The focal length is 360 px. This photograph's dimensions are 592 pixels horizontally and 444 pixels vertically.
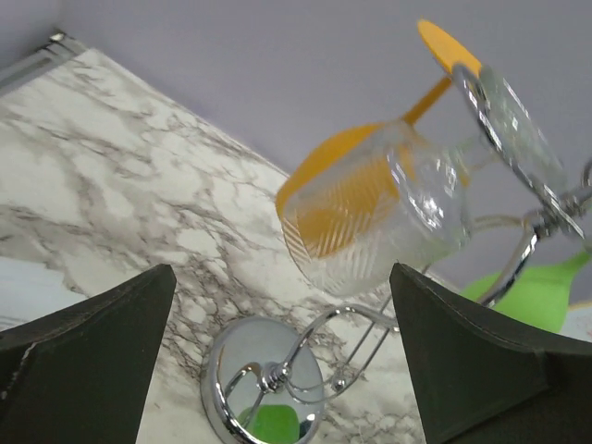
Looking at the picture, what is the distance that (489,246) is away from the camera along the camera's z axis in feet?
2.572

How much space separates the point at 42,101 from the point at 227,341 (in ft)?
1.191

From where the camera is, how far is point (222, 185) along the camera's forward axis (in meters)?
0.549

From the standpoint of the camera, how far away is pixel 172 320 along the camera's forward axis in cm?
37.0

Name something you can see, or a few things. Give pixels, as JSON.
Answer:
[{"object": "clear glass", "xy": [388, 217]}]

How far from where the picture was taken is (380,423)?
1.515 ft

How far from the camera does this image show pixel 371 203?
168 millimetres

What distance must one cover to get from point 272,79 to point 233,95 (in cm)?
7.3

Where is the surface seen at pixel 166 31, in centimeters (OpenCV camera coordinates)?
(-20.1, -29.5, 54.3)

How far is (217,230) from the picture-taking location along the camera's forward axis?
48.6 cm

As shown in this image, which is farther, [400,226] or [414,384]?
[400,226]

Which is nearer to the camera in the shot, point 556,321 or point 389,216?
point 389,216

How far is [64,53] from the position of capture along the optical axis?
1.699 feet

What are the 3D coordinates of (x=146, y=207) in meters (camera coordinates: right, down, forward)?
(-0.183, -0.023, 0.434)

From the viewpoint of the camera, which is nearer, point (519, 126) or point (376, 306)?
point (519, 126)

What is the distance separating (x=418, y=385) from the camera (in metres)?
0.118

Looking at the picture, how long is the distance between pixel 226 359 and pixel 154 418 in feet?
0.261

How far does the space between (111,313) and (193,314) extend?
0.306 metres
